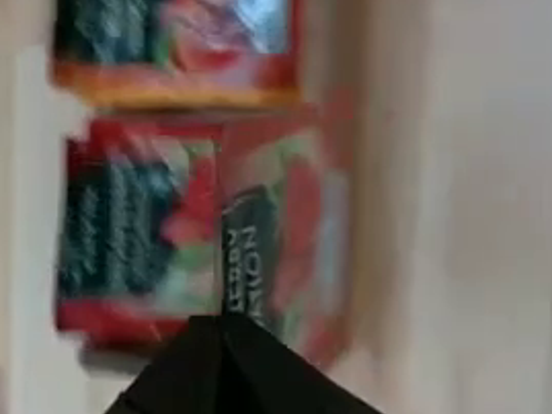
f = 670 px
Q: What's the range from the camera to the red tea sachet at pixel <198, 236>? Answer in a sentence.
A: I'd estimate 19.7 cm.
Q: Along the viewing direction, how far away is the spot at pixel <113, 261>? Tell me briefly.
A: Roughly 19.4 cm.
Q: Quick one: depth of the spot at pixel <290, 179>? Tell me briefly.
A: Maybe 14.9 cm.
